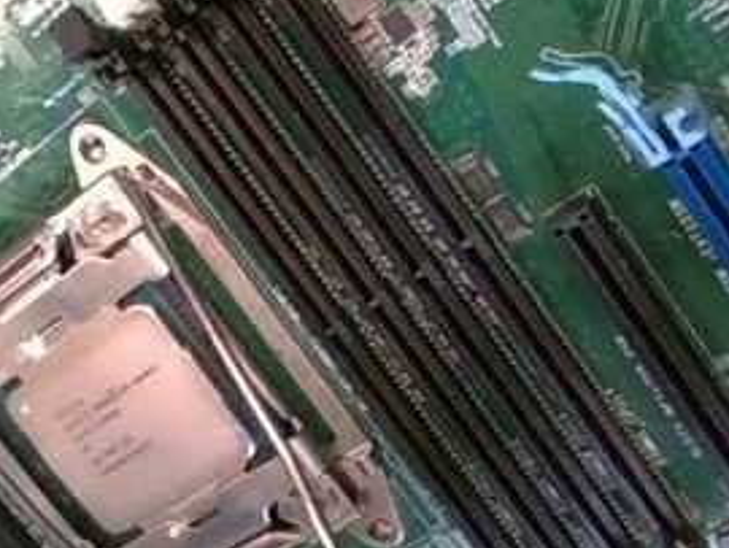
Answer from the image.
Q1. depth of the spot at column 217, row 87
Measure in centimetres.
A1. approx. 19.0cm

Q2. Figure out whether the spot at column 622, row 33 or the spot at column 1, row 530 is nearer the camera.
A2. the spot at column 622, row 33

Q3. How far off is the spot at column 322, row 508 from whoever took this picture? Measure in centimetres.
A3. approx. 21.2cm

Q4. Camera distance of the spot at column 711, row 276? Measure in centimetres.
A4. approx. 18.9cm

Q5. how far away is the spot at column 660, row 203 from the camera in this shot
Measure in centimetres.
A5. approx. 18.6cm

Q6. What's the straight distance from the spot at column 1, row 530 over to the spot at column 217, row 87? Measure in centimetres.
A6. approx. 11.4cm

